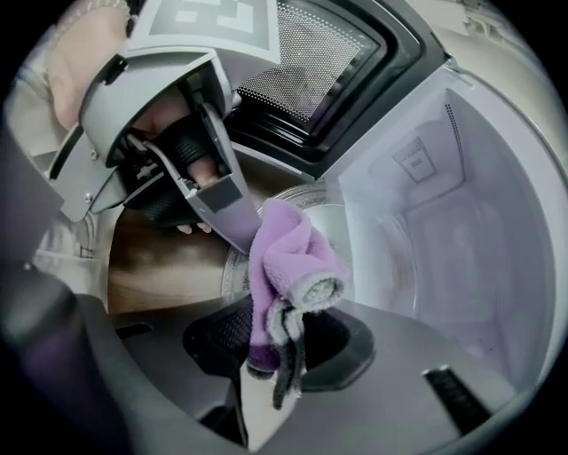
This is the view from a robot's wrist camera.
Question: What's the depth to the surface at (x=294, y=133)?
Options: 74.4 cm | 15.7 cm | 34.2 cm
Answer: 15.7 cm

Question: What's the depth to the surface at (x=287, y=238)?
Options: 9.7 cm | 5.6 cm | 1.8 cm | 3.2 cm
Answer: 9.7 cm

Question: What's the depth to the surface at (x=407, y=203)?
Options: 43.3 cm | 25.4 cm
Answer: 25.4 cm

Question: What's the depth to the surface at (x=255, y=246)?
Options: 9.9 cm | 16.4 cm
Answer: 9.9 cm

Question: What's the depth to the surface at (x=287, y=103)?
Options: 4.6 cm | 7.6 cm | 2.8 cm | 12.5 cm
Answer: 12.5 cm

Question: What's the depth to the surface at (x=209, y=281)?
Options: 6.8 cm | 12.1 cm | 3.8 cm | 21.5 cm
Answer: 12.1 cm

